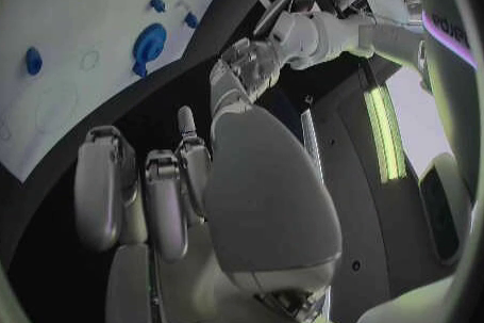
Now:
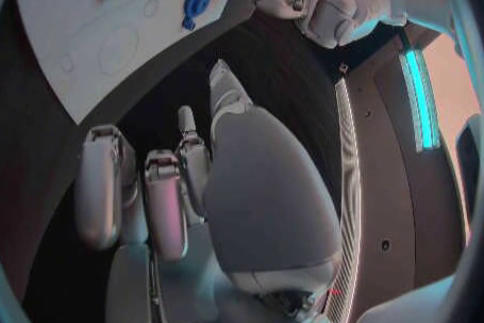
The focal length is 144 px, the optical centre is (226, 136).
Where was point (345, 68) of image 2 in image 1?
[310, 100]
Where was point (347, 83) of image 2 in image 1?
[312, 114]
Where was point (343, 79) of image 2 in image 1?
[308, 110]
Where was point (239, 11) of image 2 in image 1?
[204, 48]
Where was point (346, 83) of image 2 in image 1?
[311, 114]
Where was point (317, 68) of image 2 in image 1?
[283, 101]
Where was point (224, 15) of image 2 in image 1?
[186, 55]
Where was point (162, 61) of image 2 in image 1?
[112, 107]
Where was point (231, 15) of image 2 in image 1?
[193, 55]
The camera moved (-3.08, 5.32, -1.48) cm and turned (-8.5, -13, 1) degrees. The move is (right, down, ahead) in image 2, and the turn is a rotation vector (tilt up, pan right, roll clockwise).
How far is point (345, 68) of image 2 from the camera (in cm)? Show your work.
Match in image 1: (310, 100)
Lens distortion: too large to triangulate
Depth by eye ≈ 202.7 cm
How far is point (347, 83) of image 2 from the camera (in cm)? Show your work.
Match in image 1: (312, 114)
Lens distortion: too large to triangulate
Depth by eye ≈ 200.1 cm
